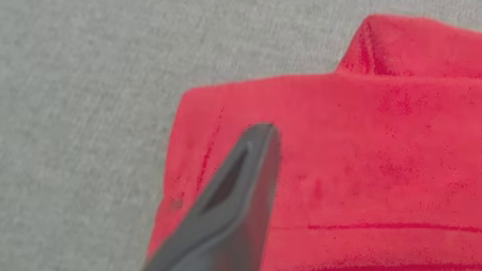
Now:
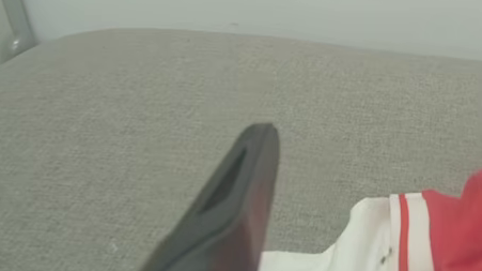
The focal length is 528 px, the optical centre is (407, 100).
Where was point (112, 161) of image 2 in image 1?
out of view
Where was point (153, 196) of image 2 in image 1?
out of view
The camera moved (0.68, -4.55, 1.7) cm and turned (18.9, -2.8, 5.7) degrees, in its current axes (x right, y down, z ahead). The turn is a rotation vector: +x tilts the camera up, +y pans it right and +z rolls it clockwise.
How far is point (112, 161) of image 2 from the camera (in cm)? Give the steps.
Same point in image 1: out of view, so can't triangulate
Depth by eye: about 29.9 cm
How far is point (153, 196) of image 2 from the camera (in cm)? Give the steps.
Same point in image 1: out of view, so can't triangulate
Depth by eye: about 27.6 cm
